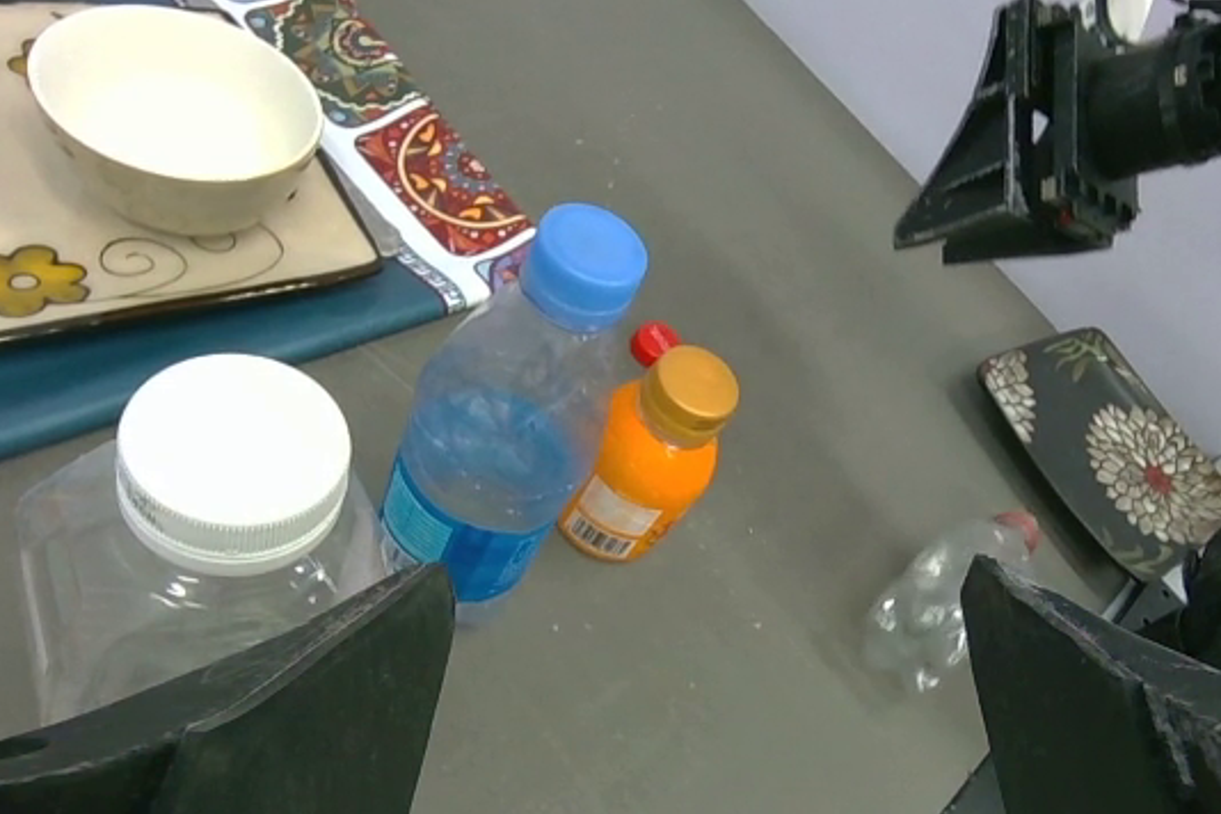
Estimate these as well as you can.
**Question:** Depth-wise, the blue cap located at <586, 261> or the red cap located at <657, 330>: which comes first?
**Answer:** the blue cap

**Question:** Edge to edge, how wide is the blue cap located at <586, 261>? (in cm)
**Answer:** 3.1 cm

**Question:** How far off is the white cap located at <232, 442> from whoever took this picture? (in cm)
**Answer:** 16.3 cm

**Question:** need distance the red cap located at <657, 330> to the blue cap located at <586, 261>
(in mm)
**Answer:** 306 mm

